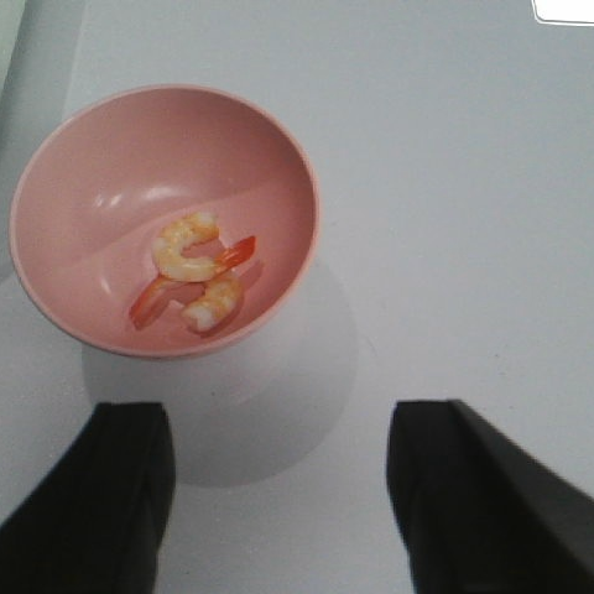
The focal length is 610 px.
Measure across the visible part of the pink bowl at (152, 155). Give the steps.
Physical size ~ 13.2 cm
Edges: (11, 221), (317, 221)
Size in the image = 317 - 11 = 306 px
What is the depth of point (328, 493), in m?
0.28
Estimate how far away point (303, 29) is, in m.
0.39
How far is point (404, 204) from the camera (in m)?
0.34
